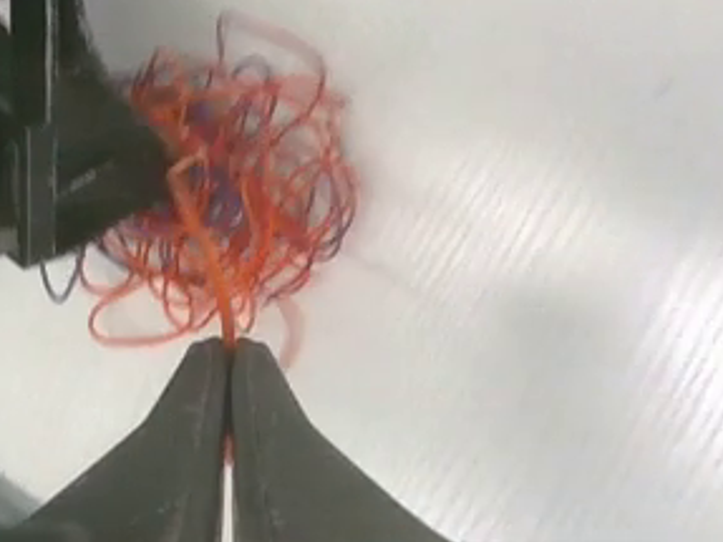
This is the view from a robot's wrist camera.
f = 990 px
How far away does the spot at [449, 149] sit from the point where this was shot? Answer in cm. Roughly is fine.
About 37 centimeters.

What's the depth of the spot at [580, 23] in this frame? Answer in cm. Roughly is fine.
About 36 centimeters.

How far does the camera sit from the spot at [379, 122]? Answer in cm. Roughly is fine.
About 37 centimeters.

What distance is the spot at [230, 192] from the camera at? Answer in cm. Roughly is fine.
About 36 centimeters.

Please tell me the depth of the spot at [235, 192] as seen from the camera. Answer in cm. Roughly is fine.
About 36 centimeters.

Give me the depth of the spot at [260, 79]. Answer in cm. Roughly is fine.
About 38 centimeters.

